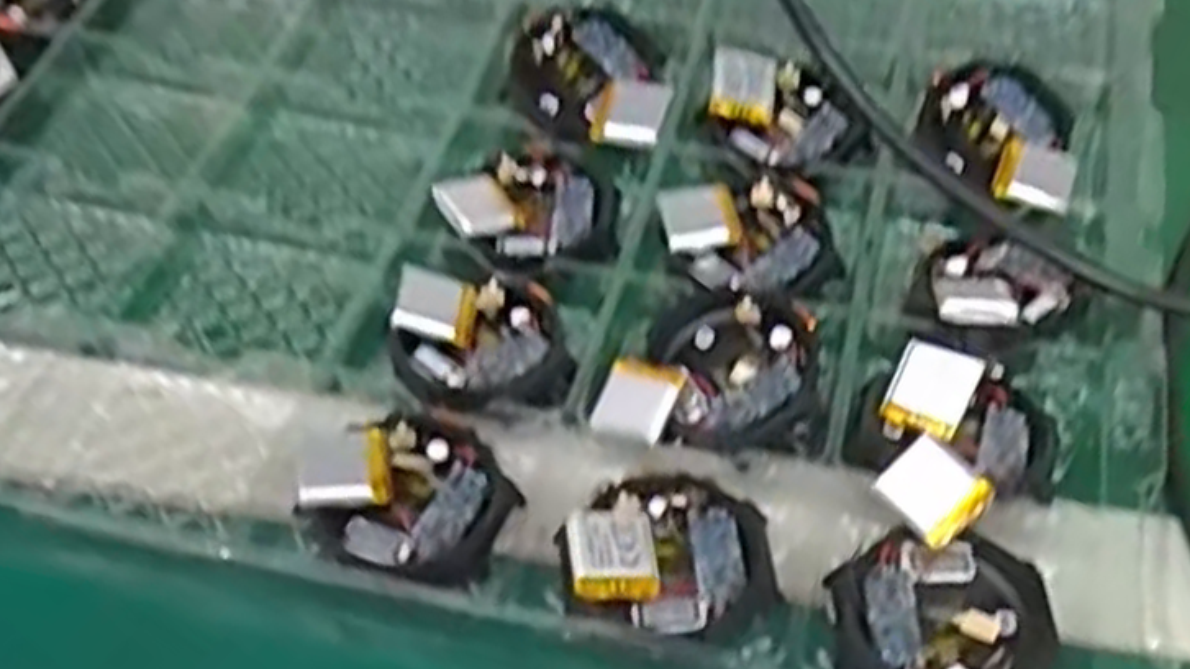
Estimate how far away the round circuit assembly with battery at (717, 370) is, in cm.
32.4
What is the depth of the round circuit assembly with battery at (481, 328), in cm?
33.1
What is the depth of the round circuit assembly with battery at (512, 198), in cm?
36.7
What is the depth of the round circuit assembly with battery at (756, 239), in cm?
35.6
